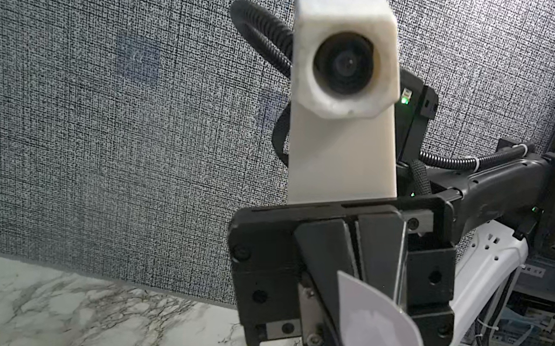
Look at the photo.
pixel column 347, row 35 depth (from camera): 12.1 cm
pixel column 181, row 253 depth (from camera): 74.4 cm
pixel column 143, row 100 depth (from camera): 69.8 cm
pixel column 257, row 171 depth (from camera): 69.1 cm
pixel column 325, row 172 depth (from camera): 14.2 cm
pixel column 82, row 26 depth (from camera): 68.8 cm
distance camera to pixel column 443, row 164: 30.6 cm
real distance pixel column 443, row 164 to pixel column 257, row 171: 42.4 cm
